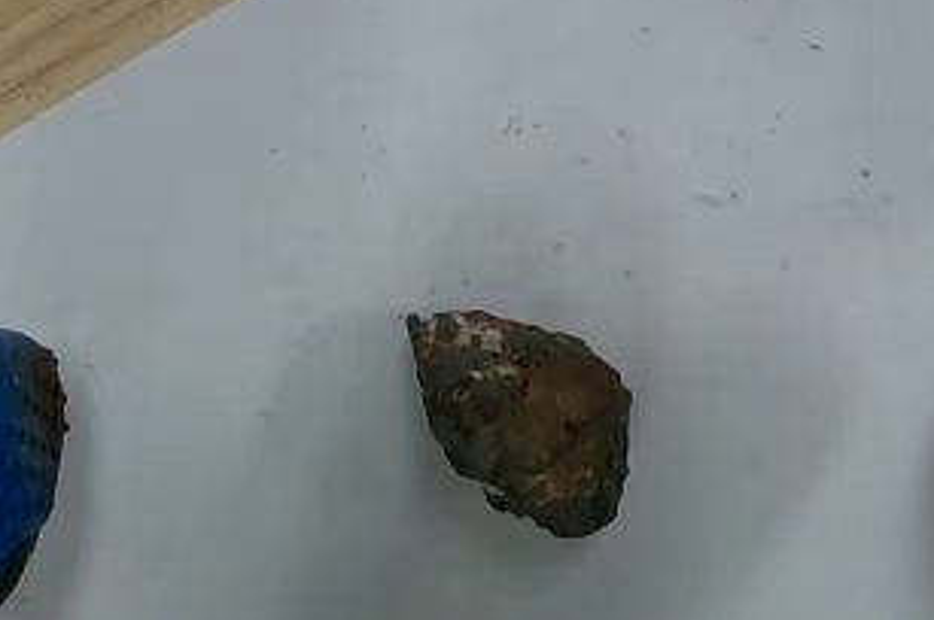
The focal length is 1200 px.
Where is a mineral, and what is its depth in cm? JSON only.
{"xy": [518, 417], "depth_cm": 10.8}
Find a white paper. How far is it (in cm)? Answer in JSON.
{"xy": [740, 65], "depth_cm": 12.5}
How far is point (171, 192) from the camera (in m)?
0.123
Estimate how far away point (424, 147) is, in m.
0.124
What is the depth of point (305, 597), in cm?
13.7
